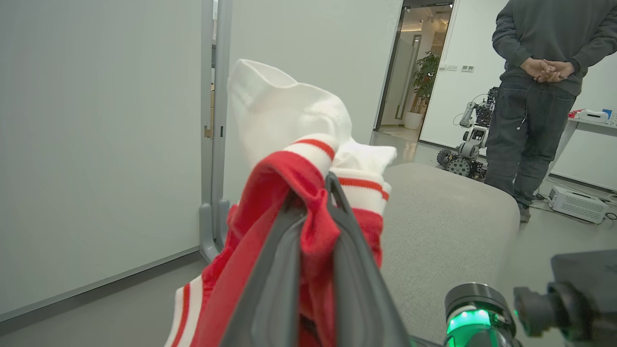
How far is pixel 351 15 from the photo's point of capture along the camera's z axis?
1015 millimetres

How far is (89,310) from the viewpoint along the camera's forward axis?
2.008 feet

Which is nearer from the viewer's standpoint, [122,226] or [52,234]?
[52,234]

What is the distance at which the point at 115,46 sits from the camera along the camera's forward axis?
511 millimetres

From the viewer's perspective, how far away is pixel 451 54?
131.40 inches

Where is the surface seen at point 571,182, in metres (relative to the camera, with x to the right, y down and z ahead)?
(3.009, 0.195, 2.534)

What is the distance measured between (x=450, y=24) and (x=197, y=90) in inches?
154.17

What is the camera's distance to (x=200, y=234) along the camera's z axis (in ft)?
2.69

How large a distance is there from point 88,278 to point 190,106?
0.55m

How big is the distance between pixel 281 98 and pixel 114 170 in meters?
0.66

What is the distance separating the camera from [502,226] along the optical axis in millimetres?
663

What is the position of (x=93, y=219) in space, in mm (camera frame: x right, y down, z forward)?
(-550, 139, 579)

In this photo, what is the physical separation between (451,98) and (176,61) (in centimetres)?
379.8

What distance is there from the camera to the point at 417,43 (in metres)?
3.89

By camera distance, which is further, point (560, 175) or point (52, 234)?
point (560, 175)

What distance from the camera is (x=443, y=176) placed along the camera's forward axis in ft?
3.34

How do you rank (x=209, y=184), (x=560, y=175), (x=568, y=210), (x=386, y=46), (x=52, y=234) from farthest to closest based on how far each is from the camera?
1. (x=560, y=175)
2. (x=568, y=210)
3. (x=386, y=46)
4. (x=209, y=184)
5. (x=52, y=234)
